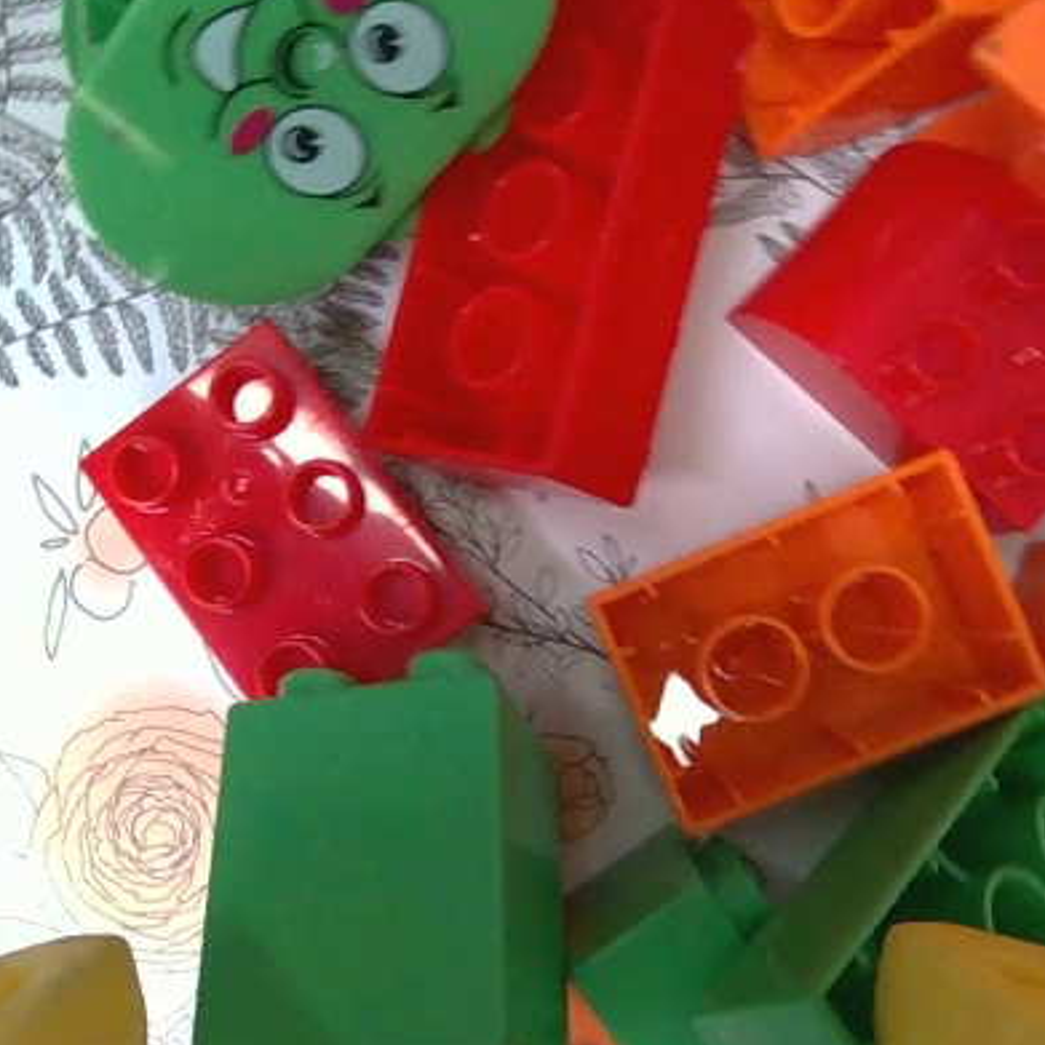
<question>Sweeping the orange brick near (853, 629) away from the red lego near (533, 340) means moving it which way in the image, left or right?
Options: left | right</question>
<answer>right</answer>
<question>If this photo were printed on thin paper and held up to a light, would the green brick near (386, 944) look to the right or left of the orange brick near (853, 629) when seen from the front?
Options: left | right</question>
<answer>left</answer>
